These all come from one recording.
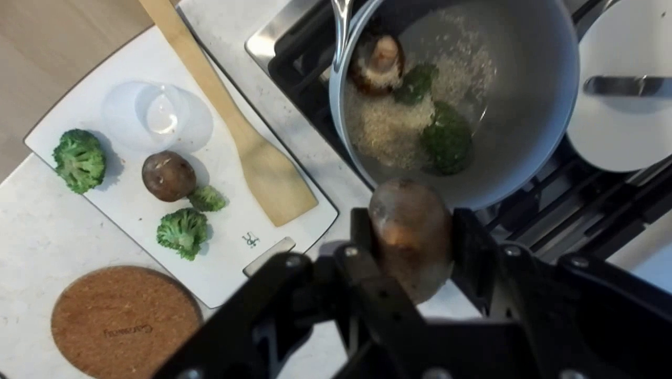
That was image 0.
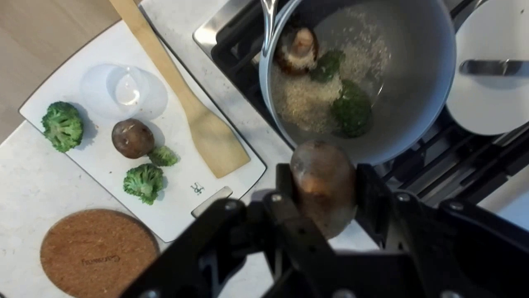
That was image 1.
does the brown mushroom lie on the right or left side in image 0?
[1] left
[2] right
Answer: 1
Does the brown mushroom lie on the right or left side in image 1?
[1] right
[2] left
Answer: 2
